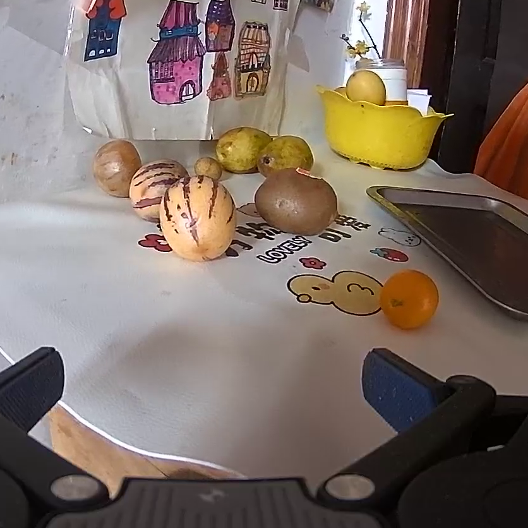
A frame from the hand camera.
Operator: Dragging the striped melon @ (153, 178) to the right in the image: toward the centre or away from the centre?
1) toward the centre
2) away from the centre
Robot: 1
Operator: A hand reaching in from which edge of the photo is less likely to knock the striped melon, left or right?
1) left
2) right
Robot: 2
